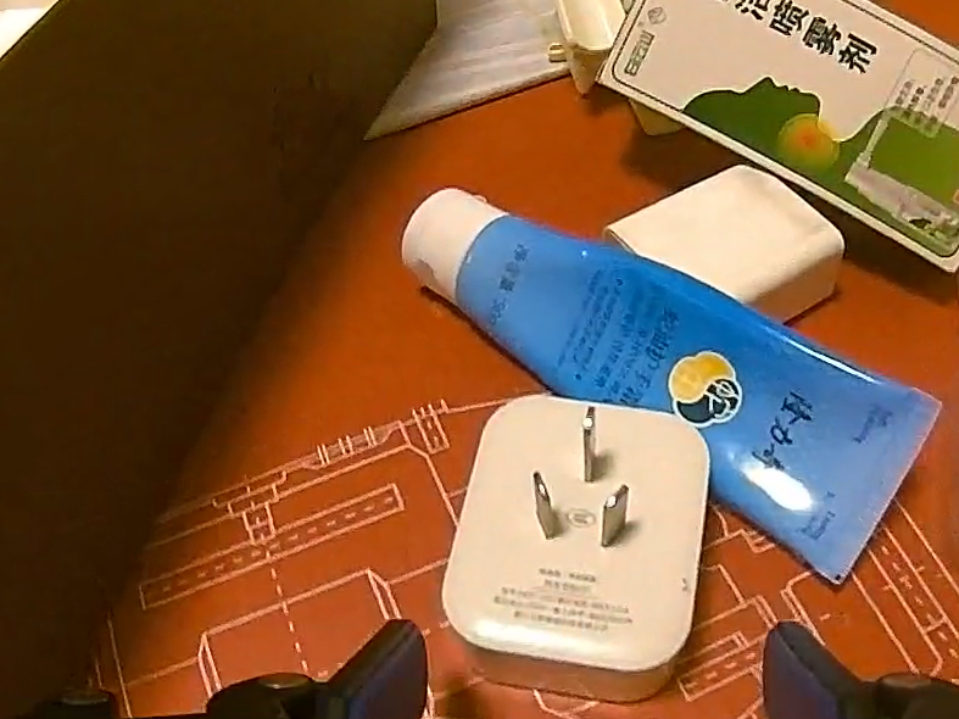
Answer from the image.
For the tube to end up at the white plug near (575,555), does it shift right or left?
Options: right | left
left
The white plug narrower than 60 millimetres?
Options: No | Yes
Yes
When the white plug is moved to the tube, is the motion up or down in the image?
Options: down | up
up
